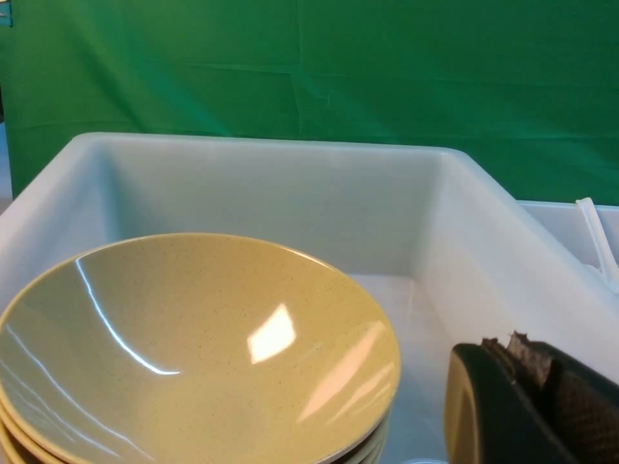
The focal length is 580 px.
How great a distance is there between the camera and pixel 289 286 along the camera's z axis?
1.451 feet

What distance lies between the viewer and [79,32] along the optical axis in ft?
1.975

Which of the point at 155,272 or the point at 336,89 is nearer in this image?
the point at 155,272

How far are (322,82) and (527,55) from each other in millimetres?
215

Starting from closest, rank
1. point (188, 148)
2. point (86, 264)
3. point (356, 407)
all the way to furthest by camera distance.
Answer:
point (356, 407), point (86, 264), point (188, 148)

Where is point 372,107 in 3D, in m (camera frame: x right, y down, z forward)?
(0.069, -0.137, 0.647)

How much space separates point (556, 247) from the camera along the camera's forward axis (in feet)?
1.492

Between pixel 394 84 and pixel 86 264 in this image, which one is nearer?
pixel 86 264

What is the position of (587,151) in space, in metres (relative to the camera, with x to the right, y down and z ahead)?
(0.313, -0.091, 0.679)

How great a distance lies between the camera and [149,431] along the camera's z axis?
0.373 metres

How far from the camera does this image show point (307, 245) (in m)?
0.663

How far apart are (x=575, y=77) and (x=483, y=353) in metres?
0.618

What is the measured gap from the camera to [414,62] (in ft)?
2.055

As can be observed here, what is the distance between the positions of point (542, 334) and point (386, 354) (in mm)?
144

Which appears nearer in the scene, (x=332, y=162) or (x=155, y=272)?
(x=155, y=272)

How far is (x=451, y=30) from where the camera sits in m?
0.613

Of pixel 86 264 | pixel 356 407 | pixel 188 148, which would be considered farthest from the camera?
pixel 188 148

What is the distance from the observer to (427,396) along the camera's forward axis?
1.658ft

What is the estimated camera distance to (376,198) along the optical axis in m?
0.645

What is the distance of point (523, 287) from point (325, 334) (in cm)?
16.6

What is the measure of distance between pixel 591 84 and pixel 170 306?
1.656 ft

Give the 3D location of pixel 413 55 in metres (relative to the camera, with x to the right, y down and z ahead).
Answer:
(0.109, -0.186, 0.623)

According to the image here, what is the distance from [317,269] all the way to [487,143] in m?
0.329
